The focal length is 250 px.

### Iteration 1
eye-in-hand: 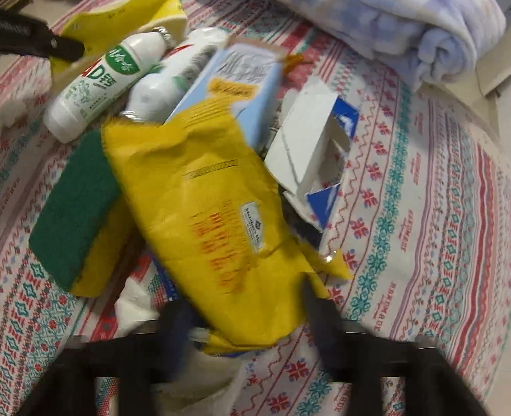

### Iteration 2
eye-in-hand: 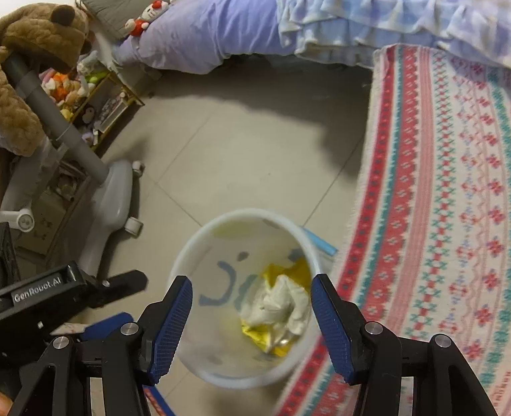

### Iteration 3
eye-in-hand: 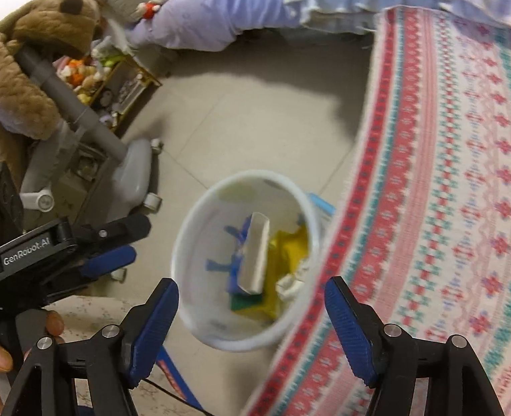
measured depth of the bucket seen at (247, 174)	272 mm.
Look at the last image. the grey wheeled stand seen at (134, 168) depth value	875 mm.
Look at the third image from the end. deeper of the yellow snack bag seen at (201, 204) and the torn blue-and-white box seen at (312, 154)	The torn blue-and-white box.
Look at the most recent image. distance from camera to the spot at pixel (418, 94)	181 mm.
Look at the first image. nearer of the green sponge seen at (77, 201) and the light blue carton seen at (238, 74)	The green sponge.
